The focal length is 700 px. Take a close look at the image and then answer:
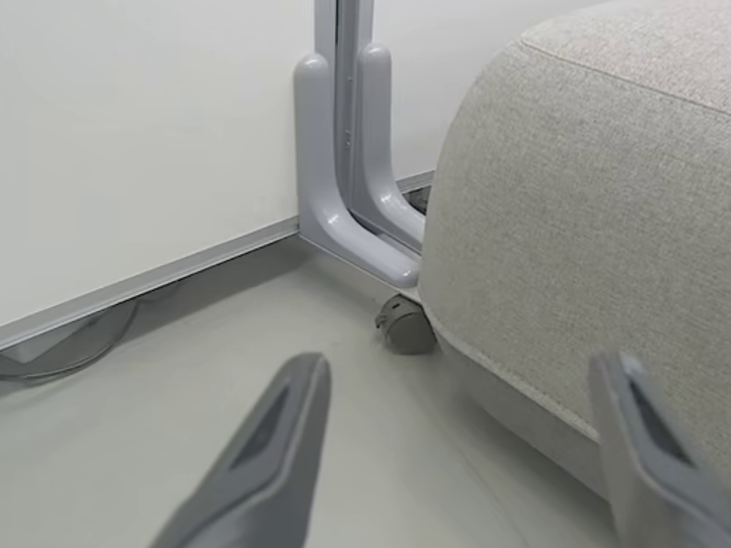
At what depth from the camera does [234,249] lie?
0.720 meters

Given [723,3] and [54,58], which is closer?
[723,3]

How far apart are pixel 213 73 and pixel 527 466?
0.425m

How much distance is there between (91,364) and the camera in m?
0.674

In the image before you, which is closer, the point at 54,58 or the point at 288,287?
the point at 54,58

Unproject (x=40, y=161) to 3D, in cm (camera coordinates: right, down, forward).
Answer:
(-23.4, -8.1, 55.3)

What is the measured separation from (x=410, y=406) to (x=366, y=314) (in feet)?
0.472

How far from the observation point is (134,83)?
22.59 inches

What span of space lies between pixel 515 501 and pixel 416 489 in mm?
82

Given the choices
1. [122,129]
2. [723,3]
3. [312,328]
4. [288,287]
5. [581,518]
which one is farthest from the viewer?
[288,287]

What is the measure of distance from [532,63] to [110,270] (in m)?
0.399

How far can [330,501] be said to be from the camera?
543mm

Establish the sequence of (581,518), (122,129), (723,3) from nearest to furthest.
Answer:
(723,3)
(581,518)
(122,129)

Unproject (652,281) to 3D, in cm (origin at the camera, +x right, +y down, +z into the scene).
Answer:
(15.8, 0.4, 36.4)

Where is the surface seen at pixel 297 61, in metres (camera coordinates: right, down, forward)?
(-0.059, -0.195, 0.670)

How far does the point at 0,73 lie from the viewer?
511 mm

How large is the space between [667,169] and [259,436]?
32.1 centimetres

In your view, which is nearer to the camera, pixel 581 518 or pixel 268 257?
pixel 581 518

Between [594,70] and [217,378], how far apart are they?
43.3cm

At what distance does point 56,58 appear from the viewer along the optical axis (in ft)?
1.734

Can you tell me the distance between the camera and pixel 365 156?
0.769 metres

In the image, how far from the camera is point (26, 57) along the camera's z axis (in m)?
0.517

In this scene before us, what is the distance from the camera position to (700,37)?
387mm
